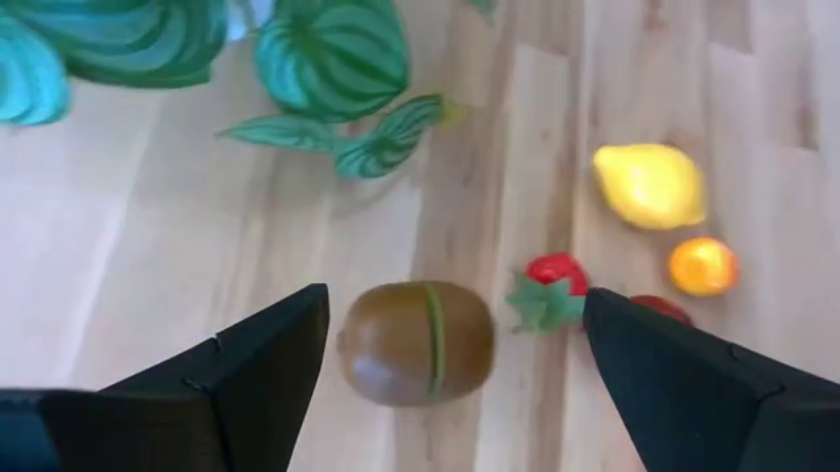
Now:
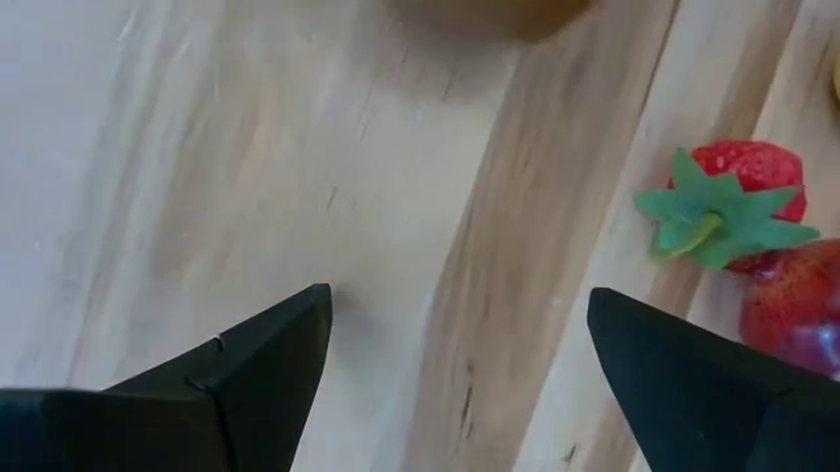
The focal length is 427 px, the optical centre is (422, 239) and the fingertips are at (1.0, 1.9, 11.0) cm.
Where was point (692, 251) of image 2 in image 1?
[540, 323]
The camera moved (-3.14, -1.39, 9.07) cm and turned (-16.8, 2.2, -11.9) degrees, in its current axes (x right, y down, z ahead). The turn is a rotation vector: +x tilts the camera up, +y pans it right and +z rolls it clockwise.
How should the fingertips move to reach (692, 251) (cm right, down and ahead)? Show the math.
In image 1: (540, 323)
Lens distortion: small
Corrected for the turn = (540, 323) rotated by (16.8, -2.2, 11.9) degrees = (514, 217)
Shift in x = 514 - 692 = -178 px
Pixels from centre = 514 - 422 = 92 px
Depth = (focal length * move right - pixels from centre * move ahead) / shift = (427 * (-3.14) - 92 * 9.07) / (-178) = (-1340.78 - 834.44) / (-178) = -2175.22 / (-178) = 12.2 cm
Right of the camera = (x - centre x) * depth / focal length = (692 - 422) * 12.2 / 427 = 7.7 cm
Down from the camera = (y - centre y) * depth / focal length = (251 - 239) * 12.2 / 427 = 0.3 cm
From the fingertips = (right, down, depth) - fingertips = (7.7, 0.3, 12.2) - (1.0, 1.9, 11.0) = (6.7, -1.6, 1.2) cm
Between the fingers? no
